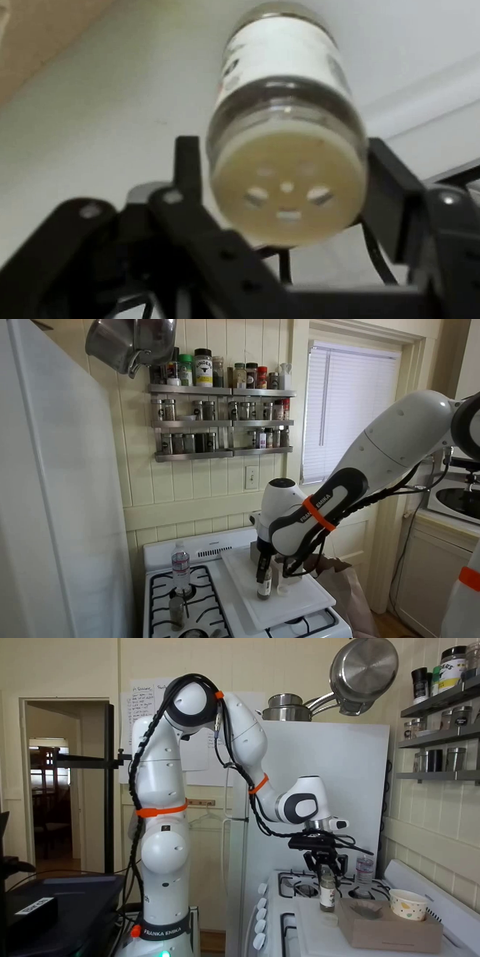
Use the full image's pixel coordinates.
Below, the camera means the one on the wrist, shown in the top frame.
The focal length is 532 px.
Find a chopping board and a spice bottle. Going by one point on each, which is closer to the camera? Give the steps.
Chopping board: at (116, 97), depth ≈ 26.4 cm
Spice bottle: at (287, 123), depth ≈ 14.1 cm
Depths: 14.1 < 26.4
Closer: spice bottle
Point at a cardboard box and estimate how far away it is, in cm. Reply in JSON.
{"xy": [28, 39], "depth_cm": 17.3}
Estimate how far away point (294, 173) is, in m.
0.145
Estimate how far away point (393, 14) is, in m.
0.219
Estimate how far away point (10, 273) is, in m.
0.096
